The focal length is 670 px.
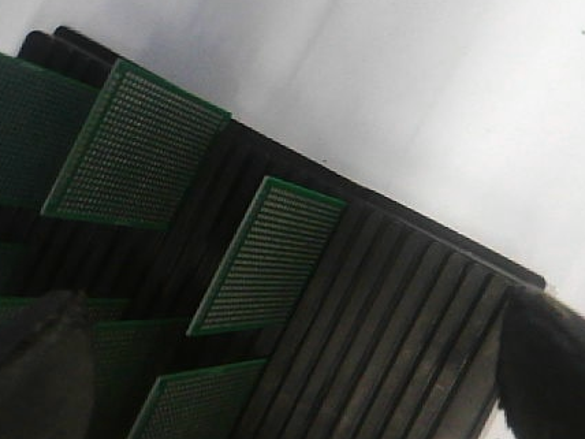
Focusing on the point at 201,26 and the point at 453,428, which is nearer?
the point at 453,428

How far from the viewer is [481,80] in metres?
0.32

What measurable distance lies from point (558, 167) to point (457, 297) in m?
0.09

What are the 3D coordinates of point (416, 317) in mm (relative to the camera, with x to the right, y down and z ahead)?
(52, 41, 286)

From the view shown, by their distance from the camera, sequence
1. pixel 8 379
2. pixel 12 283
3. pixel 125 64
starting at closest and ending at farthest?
pixel 8 379 < pixel 125 64 < pixel 12 283

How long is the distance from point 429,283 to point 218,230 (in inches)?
3.71

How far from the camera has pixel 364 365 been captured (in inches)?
11.47

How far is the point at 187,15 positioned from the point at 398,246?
0.16 meters

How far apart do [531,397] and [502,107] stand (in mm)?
239

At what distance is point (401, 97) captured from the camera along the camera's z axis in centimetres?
32.3

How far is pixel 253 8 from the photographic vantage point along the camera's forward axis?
33.1cm

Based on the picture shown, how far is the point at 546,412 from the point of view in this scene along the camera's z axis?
0.321 feet

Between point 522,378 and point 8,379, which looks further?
point 522,378

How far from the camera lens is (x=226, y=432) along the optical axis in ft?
0.97

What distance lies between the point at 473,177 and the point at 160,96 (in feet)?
0.51

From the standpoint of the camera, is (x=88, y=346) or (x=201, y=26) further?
(x=201, y=26)

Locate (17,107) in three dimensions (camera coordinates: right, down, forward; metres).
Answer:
(-0.110, -0.045, 0.266)

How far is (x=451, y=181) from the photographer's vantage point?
31.9 centimetres

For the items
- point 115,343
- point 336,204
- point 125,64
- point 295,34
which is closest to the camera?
point 125,64

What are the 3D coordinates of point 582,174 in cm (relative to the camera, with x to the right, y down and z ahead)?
(13.5, -2.1, 31.4)

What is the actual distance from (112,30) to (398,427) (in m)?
0.23

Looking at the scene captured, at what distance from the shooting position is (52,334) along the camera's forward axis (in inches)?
3.74

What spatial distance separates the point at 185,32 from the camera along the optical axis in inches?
13.11
